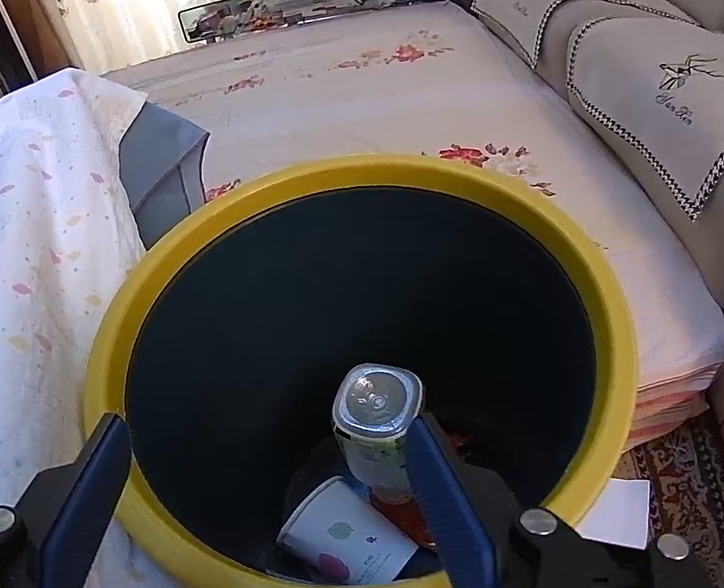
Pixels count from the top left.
Which is closest to the camera between the surface at 430,89 and the surface at 27,238? Reply in plain English. Answer: When the surface at 430,89 and the surface at 27,238 are compared by distance to the camera, the closer is the surface at 27,238.
what is distance of the surface at 112,120 to the camera
I need it in cm. Reply in plain English. Answer: The estimated depth of the surface at 112,120 from the camera is 34.0 centimetres.
How far into the scene is the surface at 535,521, counting from the camera? I need it in cm. Reply in plain English. Answer: The camera is separated from the surface at 535,521 by 7.7 centimetres.
Between the surface at 556,397 and the surface at 515,112, which is nearer the lens? Reply in plain English. Answer: Between the surface at 515,112 and the surface at 556,397, the one closer to the camera is the surface at 556,397.
